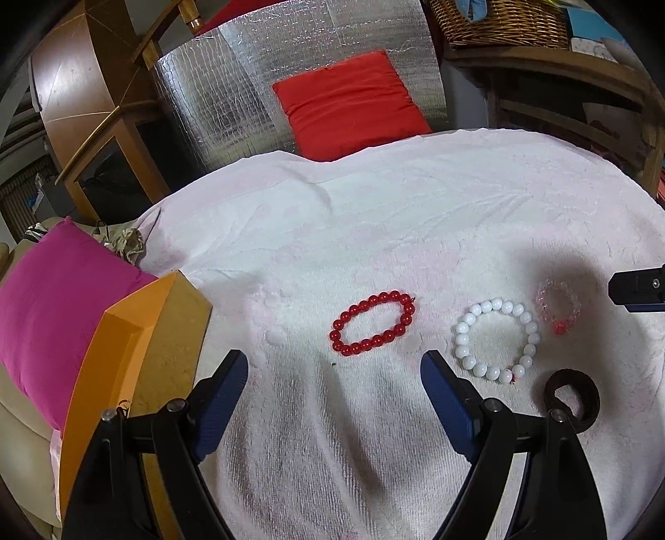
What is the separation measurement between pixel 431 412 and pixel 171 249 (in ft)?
1.821

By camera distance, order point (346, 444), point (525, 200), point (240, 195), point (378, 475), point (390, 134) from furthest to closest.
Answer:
point (390, 134) > point (240, 195) > point (525, 200) > point (346, 444) > point (378, 475)

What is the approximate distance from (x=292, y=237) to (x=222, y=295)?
119 mm

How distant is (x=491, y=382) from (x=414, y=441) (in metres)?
0.063

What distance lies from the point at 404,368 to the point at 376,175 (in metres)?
0.332

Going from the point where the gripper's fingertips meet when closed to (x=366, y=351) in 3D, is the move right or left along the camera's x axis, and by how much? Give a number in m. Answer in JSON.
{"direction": "right", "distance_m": 0.027}

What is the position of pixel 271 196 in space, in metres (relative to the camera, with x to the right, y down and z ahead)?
(-0.111, -0.162, 0.439)

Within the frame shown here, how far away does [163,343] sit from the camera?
18.7cm

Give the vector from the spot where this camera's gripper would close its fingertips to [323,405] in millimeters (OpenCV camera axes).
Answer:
(-6, 51, 38)

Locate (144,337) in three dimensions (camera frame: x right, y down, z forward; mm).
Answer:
(-271, 75, 289)

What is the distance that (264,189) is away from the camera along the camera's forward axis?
0.451 meters

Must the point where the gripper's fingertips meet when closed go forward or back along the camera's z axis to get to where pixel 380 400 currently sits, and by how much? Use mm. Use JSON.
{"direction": "forward", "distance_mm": 28}

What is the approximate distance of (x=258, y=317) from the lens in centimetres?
24.4

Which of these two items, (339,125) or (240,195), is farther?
(339,125)

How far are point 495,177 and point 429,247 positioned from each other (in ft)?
0.646

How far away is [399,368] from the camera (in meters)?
0.170

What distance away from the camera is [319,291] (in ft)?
0.797

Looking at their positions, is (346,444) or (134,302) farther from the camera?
(134,302)

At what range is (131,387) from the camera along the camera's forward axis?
0.228 m

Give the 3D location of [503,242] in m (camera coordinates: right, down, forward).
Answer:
(0.164, -0.041, 0.202)

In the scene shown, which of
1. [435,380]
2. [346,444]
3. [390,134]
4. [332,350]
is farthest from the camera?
[390,134]

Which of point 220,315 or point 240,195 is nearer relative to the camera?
point 220,315

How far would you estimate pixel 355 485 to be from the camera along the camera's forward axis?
0.391 ft

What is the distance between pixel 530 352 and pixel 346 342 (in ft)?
0.472

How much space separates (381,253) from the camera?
0.812 feet

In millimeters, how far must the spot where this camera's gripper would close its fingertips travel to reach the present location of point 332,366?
66

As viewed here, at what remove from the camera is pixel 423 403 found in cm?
14.5
